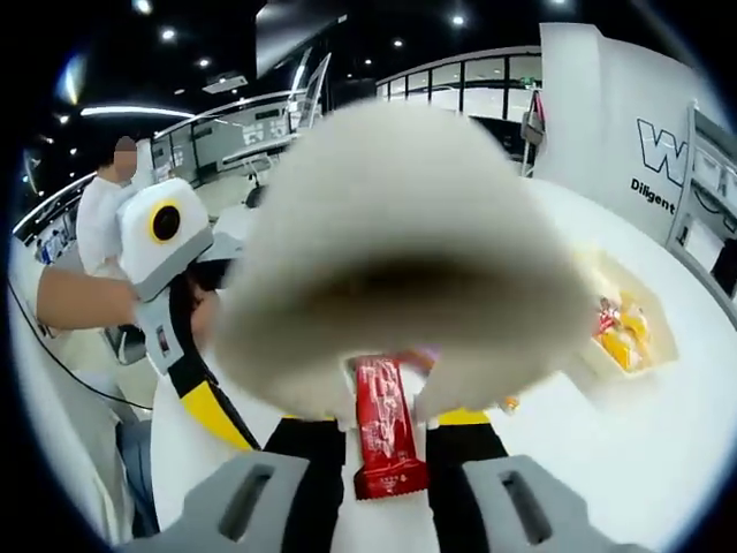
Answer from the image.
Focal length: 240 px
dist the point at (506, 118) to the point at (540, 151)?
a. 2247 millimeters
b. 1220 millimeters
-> b
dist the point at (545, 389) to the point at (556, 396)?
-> 11 millimeters
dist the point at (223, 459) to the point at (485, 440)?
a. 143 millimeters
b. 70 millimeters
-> a
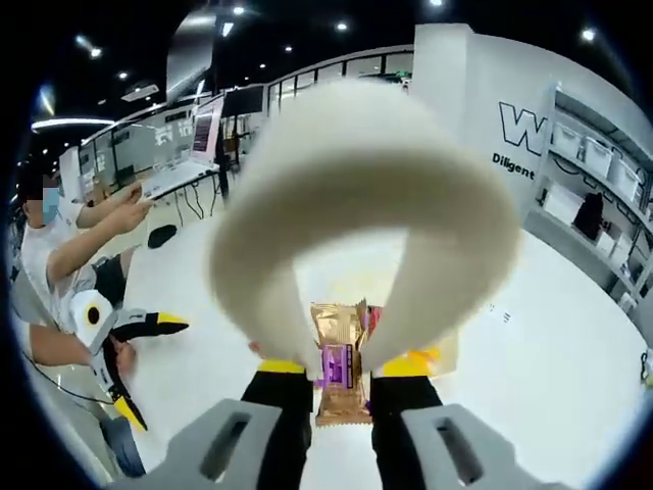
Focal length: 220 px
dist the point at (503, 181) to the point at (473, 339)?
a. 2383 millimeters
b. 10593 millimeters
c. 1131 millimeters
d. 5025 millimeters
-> a
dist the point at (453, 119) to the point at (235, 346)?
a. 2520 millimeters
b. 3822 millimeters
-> a
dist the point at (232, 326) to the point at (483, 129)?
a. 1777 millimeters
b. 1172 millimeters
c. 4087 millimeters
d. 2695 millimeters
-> d
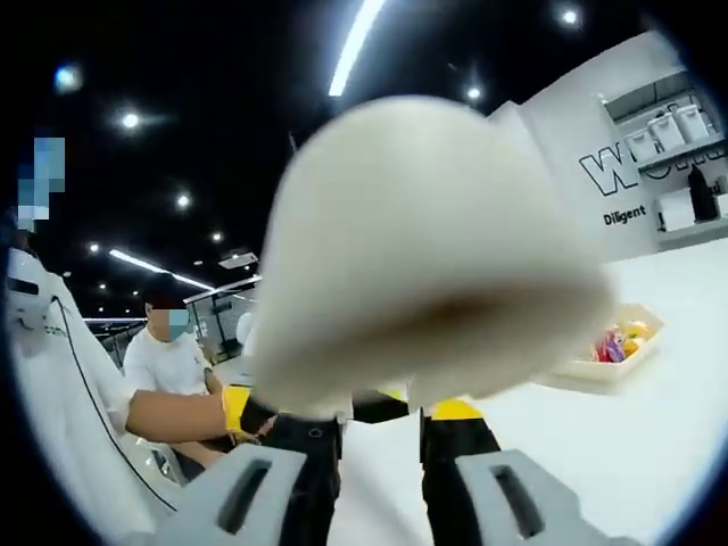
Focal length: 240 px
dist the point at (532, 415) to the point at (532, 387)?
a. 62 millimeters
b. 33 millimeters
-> a
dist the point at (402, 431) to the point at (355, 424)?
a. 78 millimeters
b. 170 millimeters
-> a
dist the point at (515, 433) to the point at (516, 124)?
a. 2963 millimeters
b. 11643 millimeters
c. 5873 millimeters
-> a
